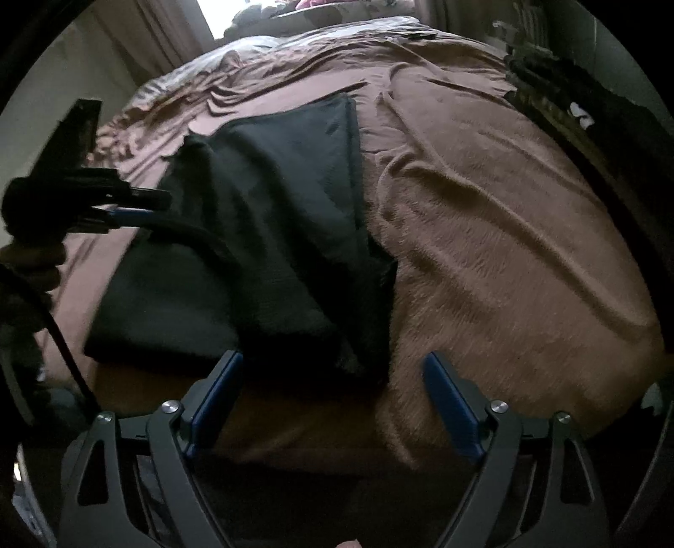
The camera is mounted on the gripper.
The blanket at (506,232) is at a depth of 15 cm.
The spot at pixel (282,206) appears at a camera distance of 18 cm.
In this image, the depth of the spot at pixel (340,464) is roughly 11 cm.
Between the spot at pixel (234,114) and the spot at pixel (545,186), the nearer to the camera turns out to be the spot at pixel (545,186).
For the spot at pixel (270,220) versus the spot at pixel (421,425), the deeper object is the spot at pixel (270,220).
